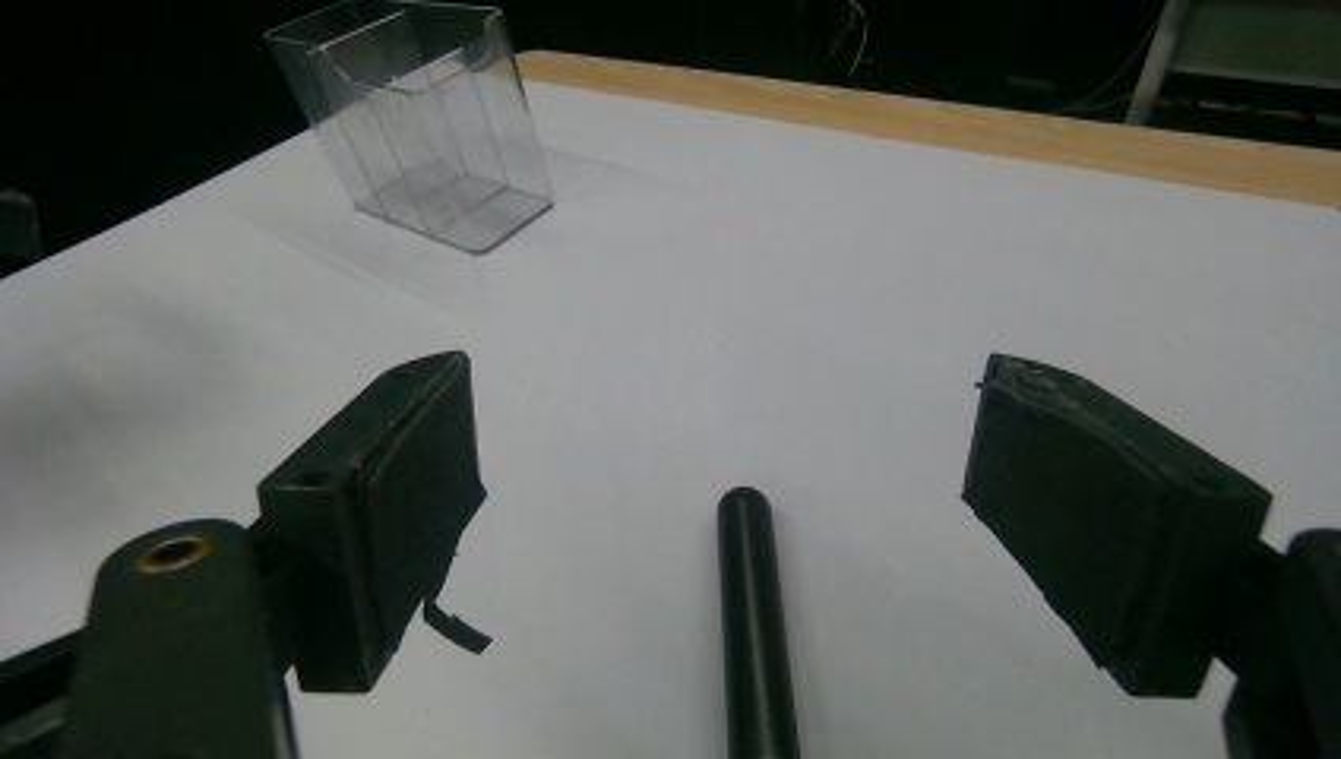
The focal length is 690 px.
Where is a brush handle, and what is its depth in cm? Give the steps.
Location: (754, 618)
Edge pixels: (724, 625), (784, 621)
Apparent size = √((784 − 724)² + (625 − 621)²) = 60 px
Actual size ≈ 1.5 cm
Distance = focal length × actual size ÷ apparent size = 690 × 1.5 ÷ 60 = 17.2 cm
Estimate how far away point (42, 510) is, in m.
0.262
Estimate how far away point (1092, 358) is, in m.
0.242
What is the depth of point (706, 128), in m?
0.418
